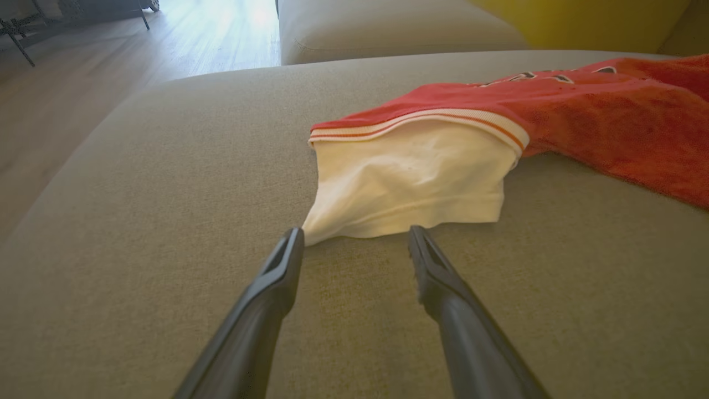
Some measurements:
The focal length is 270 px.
Of the sleeve located at [410, 188] and the wooden floor located at [83, 83], the camera is farther from the wooden floor.
The distance from the camera to the surface at [636, 246] is 7 inches.
The range from the camera to the surface at [116, 324] is 5 inches.
distance from the surface at [207, 68] to the wooden floor located at [83, 83] is roughly 23 inches
Taking depth into account, the sleeve located at [410, 188] and the surface at [416, 135] are 2 inches apart.
